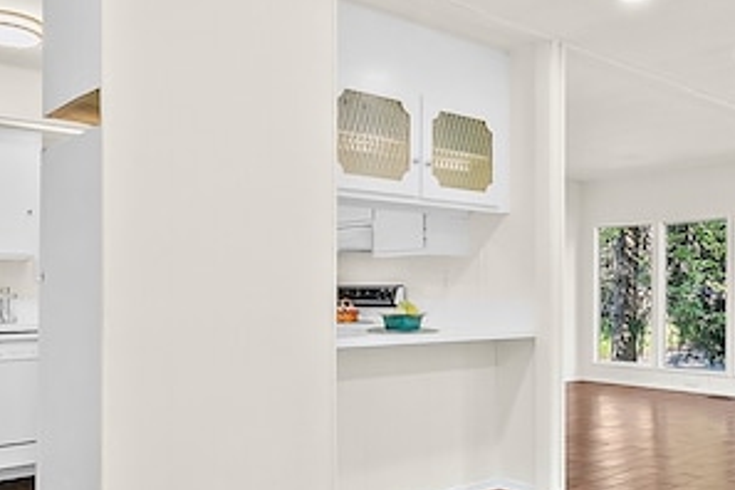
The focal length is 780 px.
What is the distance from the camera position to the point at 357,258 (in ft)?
14.2

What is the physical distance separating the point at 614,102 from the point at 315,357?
389 cm

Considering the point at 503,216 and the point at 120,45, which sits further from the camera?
the point at 503,216

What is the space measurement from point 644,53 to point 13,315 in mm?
4540

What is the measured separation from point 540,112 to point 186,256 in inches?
95.4

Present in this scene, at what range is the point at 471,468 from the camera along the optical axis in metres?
4.58

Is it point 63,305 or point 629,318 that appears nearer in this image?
point 63,305

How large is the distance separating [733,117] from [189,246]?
214 inches

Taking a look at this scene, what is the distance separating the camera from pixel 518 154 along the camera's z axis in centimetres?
468

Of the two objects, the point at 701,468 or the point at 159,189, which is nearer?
the point at 159,189

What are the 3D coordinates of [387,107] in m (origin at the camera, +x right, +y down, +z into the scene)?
(0.11, -0.71, 4.19)

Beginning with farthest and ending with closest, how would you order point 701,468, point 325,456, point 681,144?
point 681,144 → point 701,468 → point 325,456

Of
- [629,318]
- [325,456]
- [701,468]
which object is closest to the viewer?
[325,456]

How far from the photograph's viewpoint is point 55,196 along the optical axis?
331 centimetres

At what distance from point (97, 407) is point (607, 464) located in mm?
3825

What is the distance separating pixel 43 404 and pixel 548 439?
268 cm

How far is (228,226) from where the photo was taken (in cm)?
320

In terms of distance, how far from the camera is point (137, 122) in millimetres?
2980

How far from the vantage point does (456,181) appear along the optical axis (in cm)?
446

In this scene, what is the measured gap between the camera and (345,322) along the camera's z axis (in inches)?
163

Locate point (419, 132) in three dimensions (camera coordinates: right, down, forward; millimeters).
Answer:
(285, -593, 4299)

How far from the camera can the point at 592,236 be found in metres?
10.5

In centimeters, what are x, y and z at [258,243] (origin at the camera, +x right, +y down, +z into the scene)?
(-45, 0, 329)
